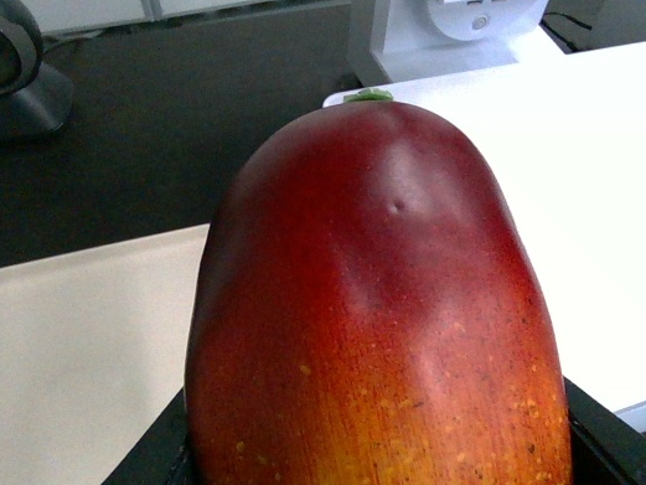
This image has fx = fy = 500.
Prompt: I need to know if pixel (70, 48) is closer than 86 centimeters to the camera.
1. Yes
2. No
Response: 1

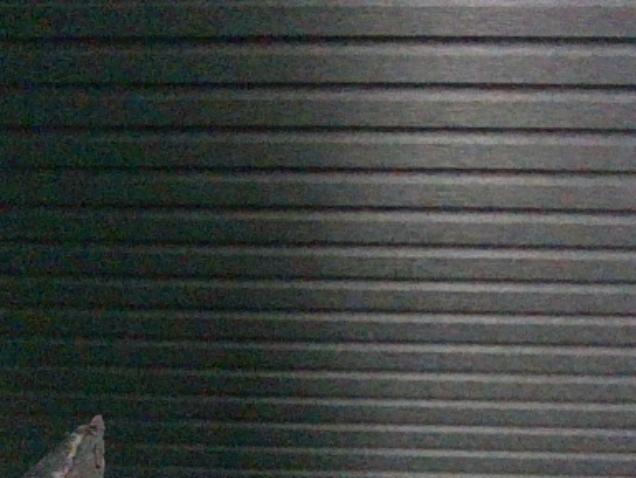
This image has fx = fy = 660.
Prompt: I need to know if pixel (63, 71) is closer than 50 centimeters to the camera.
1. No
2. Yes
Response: 2

